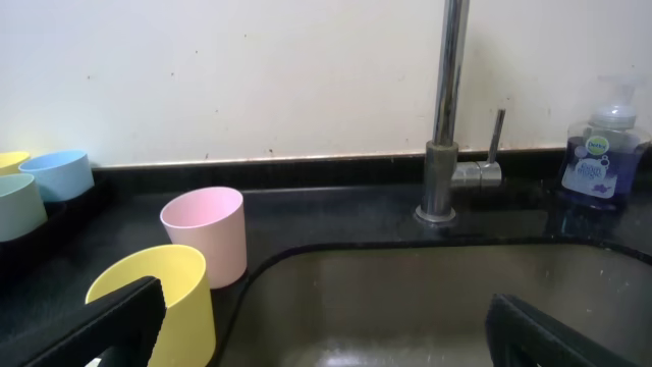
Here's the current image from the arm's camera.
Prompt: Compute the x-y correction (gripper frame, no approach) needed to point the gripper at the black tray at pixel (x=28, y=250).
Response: 0.340 m to the left, 0.168 m down.

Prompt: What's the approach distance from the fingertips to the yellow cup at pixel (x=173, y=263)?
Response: 0.130 m.

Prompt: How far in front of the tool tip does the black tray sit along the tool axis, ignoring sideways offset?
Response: 0.217 m.

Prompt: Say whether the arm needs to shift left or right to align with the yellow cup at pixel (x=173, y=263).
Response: Left.

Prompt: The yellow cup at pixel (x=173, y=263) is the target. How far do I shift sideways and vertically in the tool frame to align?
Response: 0.124 m to the left, 0.107 m down.

